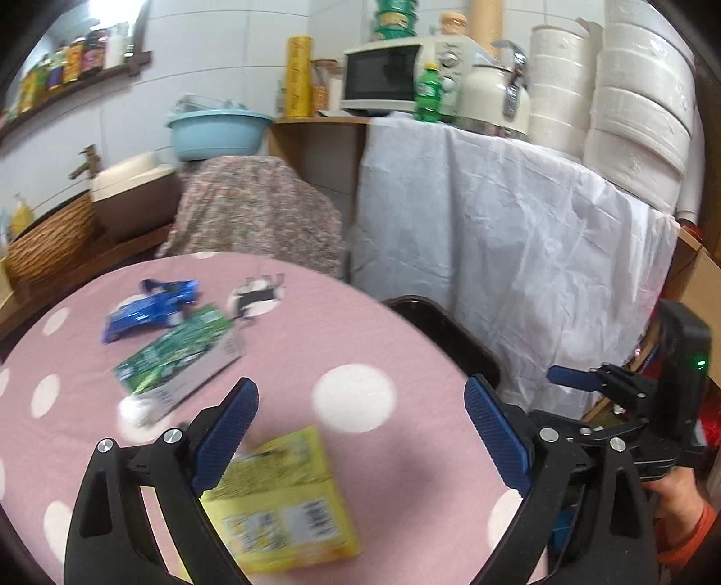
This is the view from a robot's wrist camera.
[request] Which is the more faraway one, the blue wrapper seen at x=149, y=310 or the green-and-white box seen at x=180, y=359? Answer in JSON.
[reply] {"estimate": "blue wrapper"}
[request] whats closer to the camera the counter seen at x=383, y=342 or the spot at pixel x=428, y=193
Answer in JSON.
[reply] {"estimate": "counter seen at x=383, y=342"}
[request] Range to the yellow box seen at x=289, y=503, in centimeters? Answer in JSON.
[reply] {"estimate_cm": 14.4}
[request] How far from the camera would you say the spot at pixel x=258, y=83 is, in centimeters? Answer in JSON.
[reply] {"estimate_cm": 82.0}
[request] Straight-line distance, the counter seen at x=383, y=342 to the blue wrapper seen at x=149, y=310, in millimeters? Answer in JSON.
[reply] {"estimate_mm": 268}
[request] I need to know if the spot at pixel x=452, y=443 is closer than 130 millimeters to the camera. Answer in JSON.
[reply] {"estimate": false}
